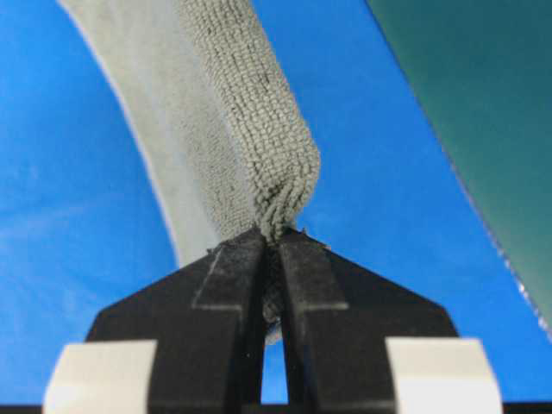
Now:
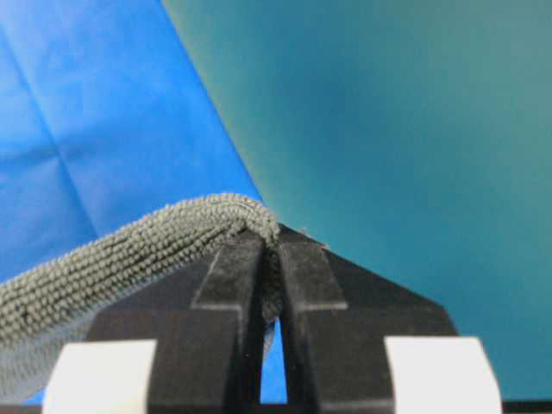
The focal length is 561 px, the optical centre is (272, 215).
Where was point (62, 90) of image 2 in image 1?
out of view
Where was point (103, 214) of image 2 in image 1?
out of view
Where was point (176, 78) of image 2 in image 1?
out of view
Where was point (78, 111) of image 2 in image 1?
out of view
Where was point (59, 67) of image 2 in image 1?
out of view
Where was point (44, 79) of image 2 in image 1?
out of view
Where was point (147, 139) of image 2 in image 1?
out of view
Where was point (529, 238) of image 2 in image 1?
out of view
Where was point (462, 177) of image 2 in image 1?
out of view
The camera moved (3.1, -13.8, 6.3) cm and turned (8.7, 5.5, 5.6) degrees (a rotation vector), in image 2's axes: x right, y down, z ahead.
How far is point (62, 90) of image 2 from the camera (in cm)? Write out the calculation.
Match in image 1: out of view, so can't triangulate
Depth by eye ≈ 47.2 cm
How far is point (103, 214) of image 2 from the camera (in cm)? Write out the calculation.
Match in image 1: out of view, so can't triangulate
Depth by eye ≈ 44.1 cm
